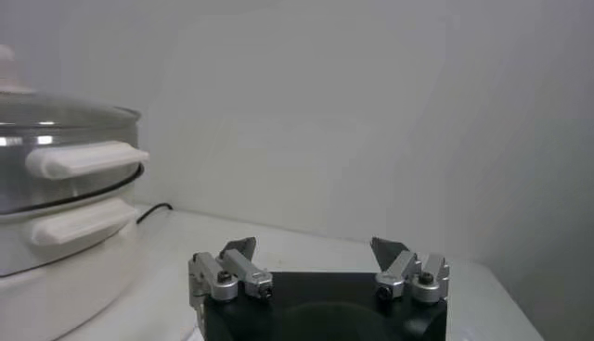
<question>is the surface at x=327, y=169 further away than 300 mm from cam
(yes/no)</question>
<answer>yes</answer>
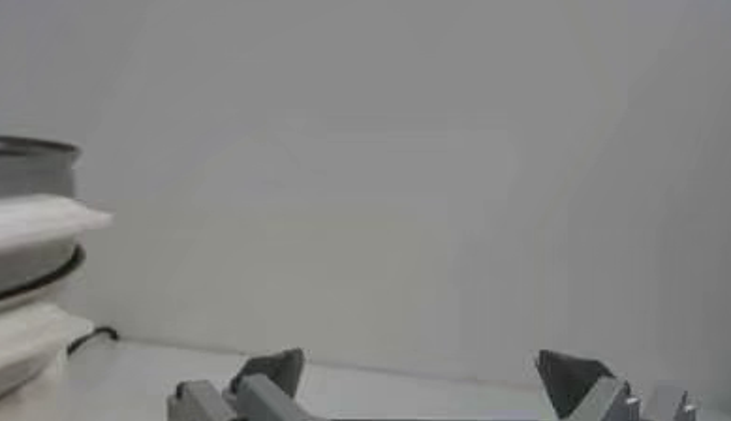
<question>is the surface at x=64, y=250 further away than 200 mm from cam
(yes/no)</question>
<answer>yes</answer>
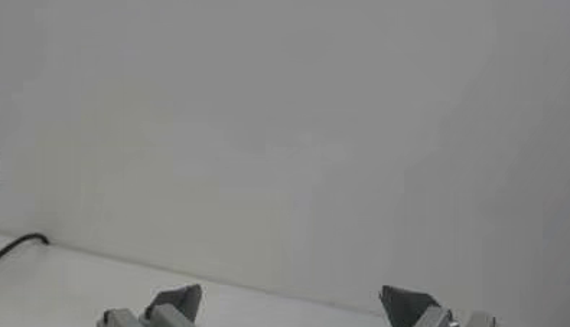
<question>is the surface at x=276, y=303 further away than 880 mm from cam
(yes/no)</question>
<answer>no</answer>
